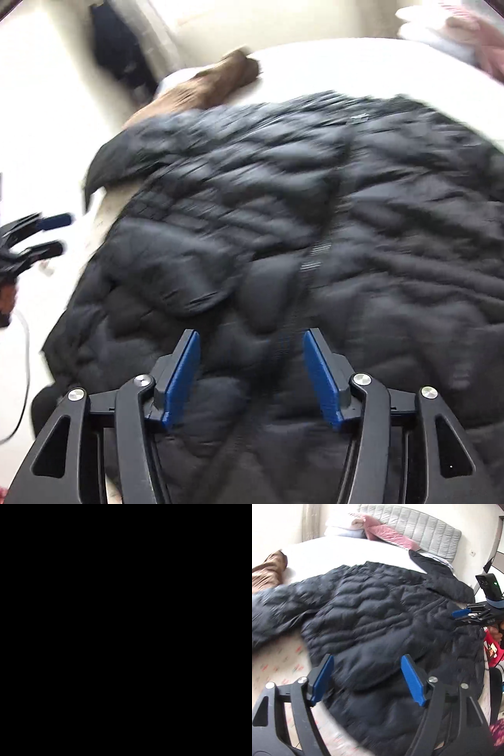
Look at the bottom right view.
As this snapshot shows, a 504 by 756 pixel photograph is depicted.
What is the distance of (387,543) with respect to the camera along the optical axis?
3.619 ft

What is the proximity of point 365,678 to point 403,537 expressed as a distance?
153.9cm

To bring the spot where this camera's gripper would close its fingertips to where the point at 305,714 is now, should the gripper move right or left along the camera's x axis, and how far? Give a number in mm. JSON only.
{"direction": "left", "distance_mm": 24}

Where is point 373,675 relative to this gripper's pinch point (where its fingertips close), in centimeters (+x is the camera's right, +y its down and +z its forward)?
(0.4, 3.8, 4.9)

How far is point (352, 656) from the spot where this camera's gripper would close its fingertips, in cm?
7.6

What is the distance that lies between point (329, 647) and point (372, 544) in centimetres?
116.8

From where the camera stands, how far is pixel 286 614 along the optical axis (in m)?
0.19

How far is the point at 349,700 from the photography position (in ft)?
0.51

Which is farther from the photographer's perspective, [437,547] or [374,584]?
[437,547]

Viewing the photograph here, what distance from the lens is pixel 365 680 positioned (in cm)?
17.4

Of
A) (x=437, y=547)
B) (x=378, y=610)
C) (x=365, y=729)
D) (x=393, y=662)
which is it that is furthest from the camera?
(x=437, y=547)

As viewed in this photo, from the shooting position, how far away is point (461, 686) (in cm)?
6.4

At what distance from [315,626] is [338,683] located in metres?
0.12

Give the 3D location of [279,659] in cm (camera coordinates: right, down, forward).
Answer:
(-18.4, 5.6, 16.4)

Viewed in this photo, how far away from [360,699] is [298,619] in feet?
0.63

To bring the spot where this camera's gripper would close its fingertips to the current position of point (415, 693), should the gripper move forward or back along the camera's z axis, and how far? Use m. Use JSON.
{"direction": "back", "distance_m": 0.055}

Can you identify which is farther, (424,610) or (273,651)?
(424,610)

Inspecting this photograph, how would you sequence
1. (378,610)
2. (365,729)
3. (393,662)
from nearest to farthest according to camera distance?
1. (365,729)
2. (393,662)
3. (378,610)

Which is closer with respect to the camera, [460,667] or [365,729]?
[365,729]

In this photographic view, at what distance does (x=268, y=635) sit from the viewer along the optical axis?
0.518ft

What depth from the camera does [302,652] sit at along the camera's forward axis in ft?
0.63

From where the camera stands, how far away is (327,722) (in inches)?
5.17

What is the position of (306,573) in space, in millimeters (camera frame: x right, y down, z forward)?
(-321, -259, 434)

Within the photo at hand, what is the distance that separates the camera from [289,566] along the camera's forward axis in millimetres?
463

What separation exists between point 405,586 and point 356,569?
0.21m

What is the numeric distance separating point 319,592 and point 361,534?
4.383 feet

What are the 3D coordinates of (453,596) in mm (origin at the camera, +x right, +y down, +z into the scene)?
(374, -161, 489)
